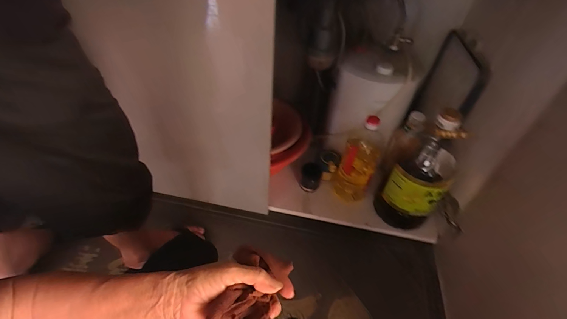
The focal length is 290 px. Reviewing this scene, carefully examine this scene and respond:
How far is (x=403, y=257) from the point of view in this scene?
2.849 feet

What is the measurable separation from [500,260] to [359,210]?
1.151 feet

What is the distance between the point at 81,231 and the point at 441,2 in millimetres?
1143

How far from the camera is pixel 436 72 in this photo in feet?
3.19

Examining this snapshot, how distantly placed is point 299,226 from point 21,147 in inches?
27.33

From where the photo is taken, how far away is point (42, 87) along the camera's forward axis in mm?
341

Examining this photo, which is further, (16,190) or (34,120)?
(16,190)

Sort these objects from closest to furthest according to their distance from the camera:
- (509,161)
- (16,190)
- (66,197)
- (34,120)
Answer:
(34,120), (16,190), (66,197), (509,161)

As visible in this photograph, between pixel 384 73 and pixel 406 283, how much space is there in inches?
23.24

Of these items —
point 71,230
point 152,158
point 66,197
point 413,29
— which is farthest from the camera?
point 413,29

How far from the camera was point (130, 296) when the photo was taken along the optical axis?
0.30 metres

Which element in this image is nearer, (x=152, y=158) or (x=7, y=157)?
(x=7, y=157)

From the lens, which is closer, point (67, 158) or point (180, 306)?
point (180, 306)

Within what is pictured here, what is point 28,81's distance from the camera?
1.070 feet

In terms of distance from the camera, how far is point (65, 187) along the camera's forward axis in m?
0.45

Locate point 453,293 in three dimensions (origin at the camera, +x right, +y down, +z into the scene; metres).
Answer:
(0.446, 0.351, 0.769)

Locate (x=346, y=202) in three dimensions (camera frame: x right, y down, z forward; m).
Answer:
(0.189, 0.130, 0.879)

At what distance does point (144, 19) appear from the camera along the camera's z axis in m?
0.38

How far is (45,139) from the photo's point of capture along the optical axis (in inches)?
15.19

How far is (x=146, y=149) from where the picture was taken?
74.2 cm

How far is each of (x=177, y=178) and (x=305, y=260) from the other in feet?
1.46

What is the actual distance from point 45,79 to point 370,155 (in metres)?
0.69

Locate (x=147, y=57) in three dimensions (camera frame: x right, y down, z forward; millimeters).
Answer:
(-229, -171, 492)
